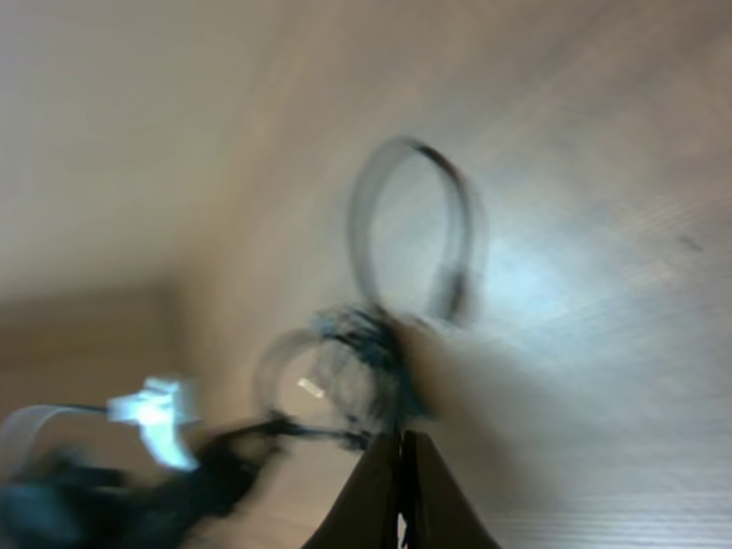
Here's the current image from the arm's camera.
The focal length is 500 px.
depth of point [101, 25] (cm) ... 47.3
depth of point [182, 194] (cm) ... 79.2
depth of point [150, 154] (cm) ... 67.6
depth of point [224, 215] (cm) ... 79.8
depth of point [334, 252] (cm) ... 54.1
depth of point [113, 116] (cm) ... 59.0
